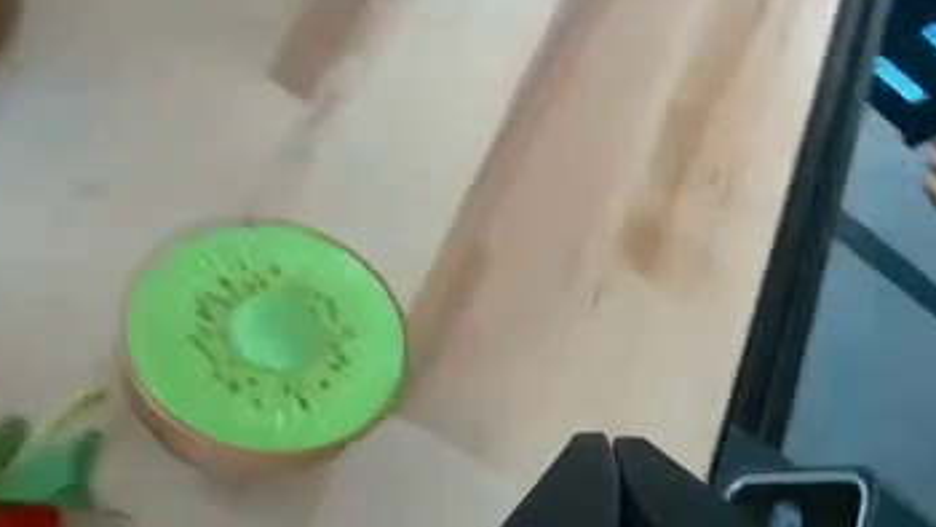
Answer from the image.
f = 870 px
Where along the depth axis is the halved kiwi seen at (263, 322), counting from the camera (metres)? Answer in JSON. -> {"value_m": 0.155}
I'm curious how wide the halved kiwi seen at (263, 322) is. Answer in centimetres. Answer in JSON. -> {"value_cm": 4.9}
